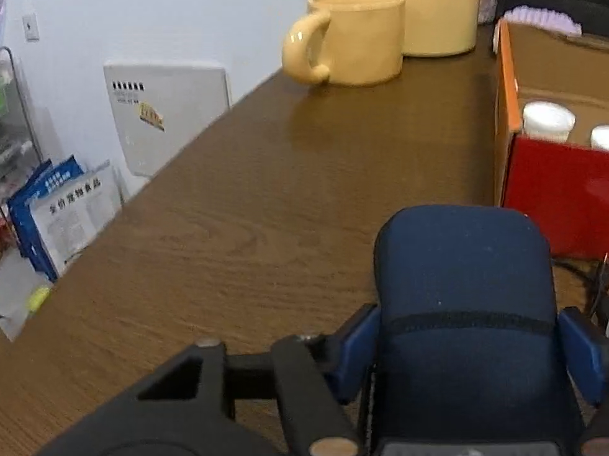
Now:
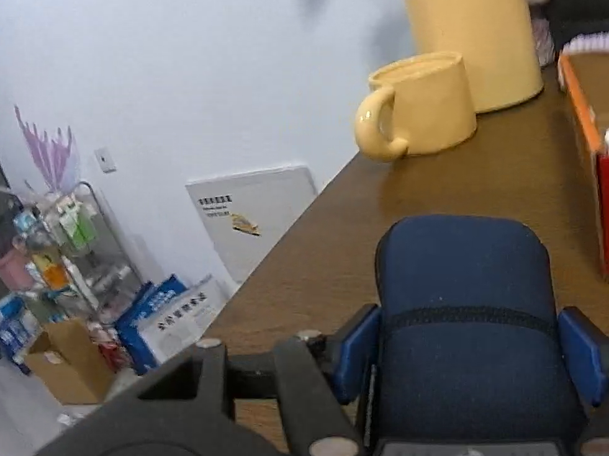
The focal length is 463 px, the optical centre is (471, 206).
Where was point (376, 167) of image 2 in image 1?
[294, 88]
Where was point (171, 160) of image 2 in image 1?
[94, 39]
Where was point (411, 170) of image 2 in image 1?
[327, 98]
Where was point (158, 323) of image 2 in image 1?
[50, 205]
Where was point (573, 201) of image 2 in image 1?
[478, 166]
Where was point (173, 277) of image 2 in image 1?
[72, 158]
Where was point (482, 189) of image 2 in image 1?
[393, 134]
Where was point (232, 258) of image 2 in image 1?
[133, 148]
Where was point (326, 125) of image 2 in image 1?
[253, 32]
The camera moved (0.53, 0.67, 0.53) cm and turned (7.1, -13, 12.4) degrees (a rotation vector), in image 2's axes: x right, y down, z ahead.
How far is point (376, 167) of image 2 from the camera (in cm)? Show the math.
In image 1: (294, 88)
Lens distortion: too large to triangulate
Depth by eye ≈ 42.9 cm
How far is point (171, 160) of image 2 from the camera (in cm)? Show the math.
In image 1: (94, 39)
Lens distortion: too large to triangulate
Depth by eye ≈ 104.2 cm
